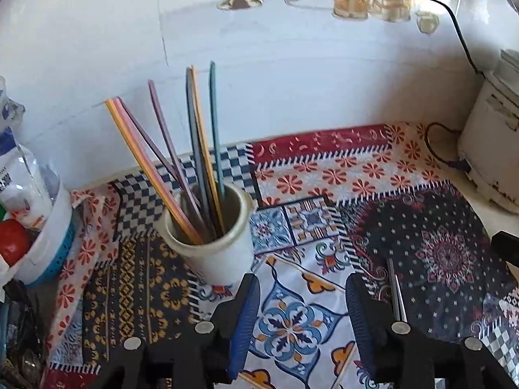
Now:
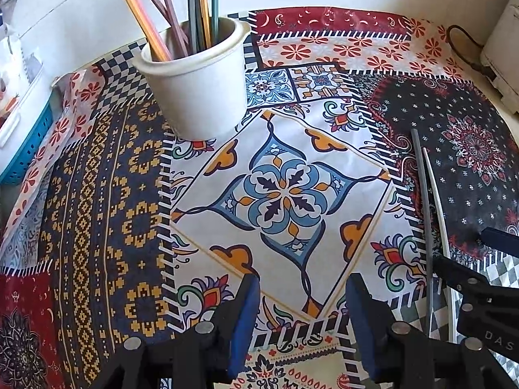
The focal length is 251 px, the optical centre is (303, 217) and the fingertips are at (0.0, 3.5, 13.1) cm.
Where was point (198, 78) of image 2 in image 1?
[218, 253]
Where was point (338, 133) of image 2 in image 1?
[328, 274]
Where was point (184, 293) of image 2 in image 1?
out of view
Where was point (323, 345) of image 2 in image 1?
out of view
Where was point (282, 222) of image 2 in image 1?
[289, 352]
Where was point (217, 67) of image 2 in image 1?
[231, 246]
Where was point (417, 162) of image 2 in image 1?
[391, 289]
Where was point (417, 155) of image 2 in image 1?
[391, 283]
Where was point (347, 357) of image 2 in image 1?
out of view
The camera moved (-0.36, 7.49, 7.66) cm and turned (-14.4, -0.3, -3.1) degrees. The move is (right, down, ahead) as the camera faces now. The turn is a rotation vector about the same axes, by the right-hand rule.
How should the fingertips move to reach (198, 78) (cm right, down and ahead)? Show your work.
Same point in image 1: (218, 253)
Lens distortion: too large to triangulate
Depth by eye ~ 14.6 cm
Right of the camera ~ -7.4 cm
Down from the camera ~ -9.9 cm
Offset = (right, down, depth) - fingertips = (-7.4, -9.9, 14.6) - (0.0, 3.5, 13.1) = (-7.4, -13.4, 1.5) cm
Between the fingers? no
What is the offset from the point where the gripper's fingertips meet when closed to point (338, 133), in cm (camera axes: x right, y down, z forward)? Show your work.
Same point in image 1: (328, 274)
Lens distortion: too large to triangulate
Depth by eye ~ 22.7 cm
Right of the camera ~ 3.3 cm
Down from the camera ~ -8.0 cm
Offset = (right, down, depth) - fingertips = (3.3, -8.0, 22.7) - (0.0, 3.5, 13.1) = (3.3, -11.5, 9.6) cm
Between the fingers? no
